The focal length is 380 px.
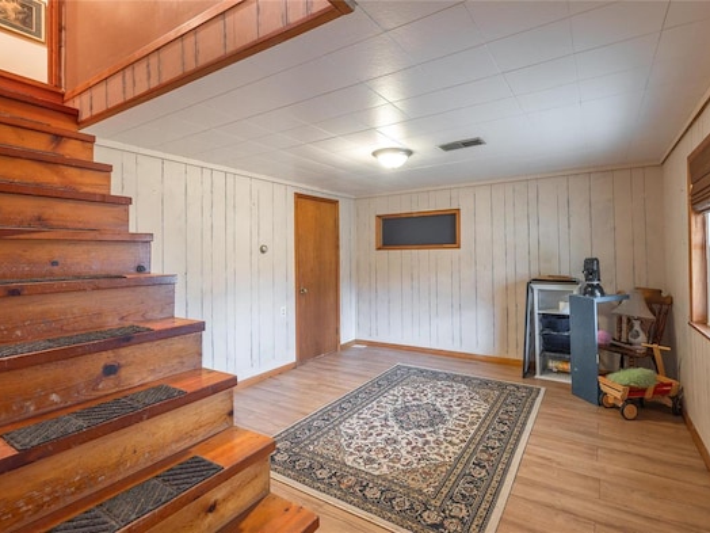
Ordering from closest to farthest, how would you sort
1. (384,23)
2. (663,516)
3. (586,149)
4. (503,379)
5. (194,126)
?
(384,23), (663,516), (194,126), (586,149), (503,379)

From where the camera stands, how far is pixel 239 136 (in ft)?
9.47

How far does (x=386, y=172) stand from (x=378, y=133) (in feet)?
4.49

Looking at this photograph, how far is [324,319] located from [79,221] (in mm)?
3717

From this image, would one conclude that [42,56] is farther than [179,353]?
Yes

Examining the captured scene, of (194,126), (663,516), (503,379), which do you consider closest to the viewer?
(663,516)

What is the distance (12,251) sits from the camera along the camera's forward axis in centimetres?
155

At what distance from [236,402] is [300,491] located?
5.35 feet

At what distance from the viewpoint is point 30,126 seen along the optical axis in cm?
204

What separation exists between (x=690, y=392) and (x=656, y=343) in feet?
2.29

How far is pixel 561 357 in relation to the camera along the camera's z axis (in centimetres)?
410

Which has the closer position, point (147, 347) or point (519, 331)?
point (147, 347)

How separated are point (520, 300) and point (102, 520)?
4.41m

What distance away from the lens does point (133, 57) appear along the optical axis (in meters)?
2.18

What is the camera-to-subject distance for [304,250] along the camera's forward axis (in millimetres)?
5006

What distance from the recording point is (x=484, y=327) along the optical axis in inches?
188

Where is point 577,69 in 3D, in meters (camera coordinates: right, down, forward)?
(1.11, -0.97, 1.83)

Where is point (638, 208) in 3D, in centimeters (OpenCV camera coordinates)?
(299, -61, 386)

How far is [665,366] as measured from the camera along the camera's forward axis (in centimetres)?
363

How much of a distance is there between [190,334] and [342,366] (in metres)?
3.28

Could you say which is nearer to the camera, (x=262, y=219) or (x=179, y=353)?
(x=179, y=353)

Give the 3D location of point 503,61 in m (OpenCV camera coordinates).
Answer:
(0.70, -0.96, 1.75)

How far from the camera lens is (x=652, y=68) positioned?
5.96 ft
